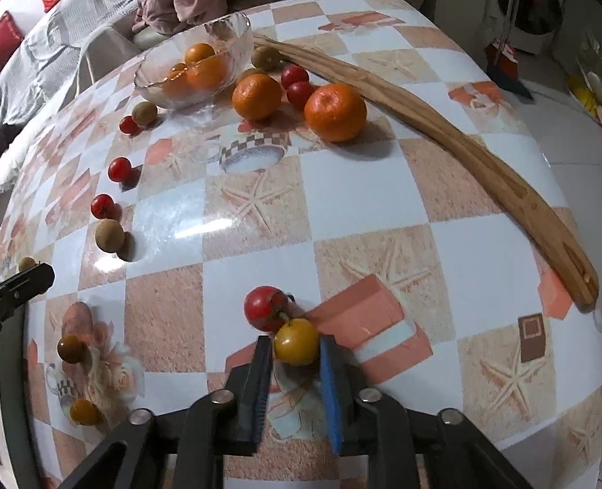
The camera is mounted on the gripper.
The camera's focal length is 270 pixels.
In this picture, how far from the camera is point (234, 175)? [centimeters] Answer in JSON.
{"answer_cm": 17.7}
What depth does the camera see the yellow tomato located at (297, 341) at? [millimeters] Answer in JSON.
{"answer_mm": 112}
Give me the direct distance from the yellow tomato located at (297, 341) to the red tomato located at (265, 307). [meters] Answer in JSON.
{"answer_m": 0.020}
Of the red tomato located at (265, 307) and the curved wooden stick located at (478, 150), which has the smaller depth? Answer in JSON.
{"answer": "red tomato"}
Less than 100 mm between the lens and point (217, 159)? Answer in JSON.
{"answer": false}
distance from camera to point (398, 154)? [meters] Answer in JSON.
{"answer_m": 0.162}
